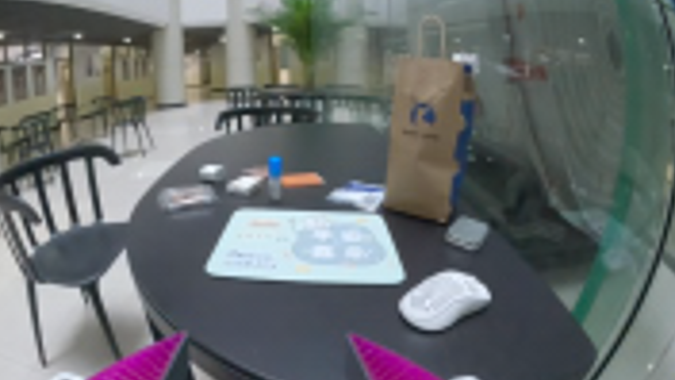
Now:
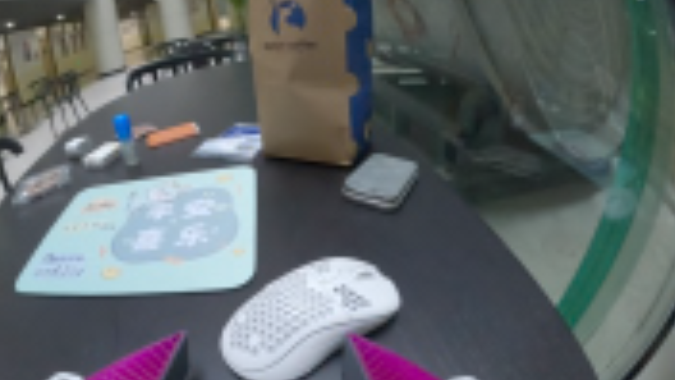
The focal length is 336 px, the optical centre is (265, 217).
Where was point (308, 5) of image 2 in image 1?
[438, 110]
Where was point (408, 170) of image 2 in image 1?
[483, 228]
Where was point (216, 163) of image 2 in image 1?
[347, 207]
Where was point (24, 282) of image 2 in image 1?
[216, 268]
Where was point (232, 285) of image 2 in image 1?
[394, 282]
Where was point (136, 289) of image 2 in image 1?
[328, 280]
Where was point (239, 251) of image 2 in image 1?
[391, 264]
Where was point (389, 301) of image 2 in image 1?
[487, 295]
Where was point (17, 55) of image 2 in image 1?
[79, 68]
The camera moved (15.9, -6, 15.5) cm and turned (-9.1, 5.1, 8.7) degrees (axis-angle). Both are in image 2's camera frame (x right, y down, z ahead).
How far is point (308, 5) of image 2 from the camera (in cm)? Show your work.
Same point in image 1: (438, 110)
Lens distortion: too large to triangulate
Estimated depth ≈ 30.6 cm
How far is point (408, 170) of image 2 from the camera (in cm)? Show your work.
Same point in image 1: (483, 228)
Lens distortion: too large to triangulate
Estimated depth ≈ 35.6 cm
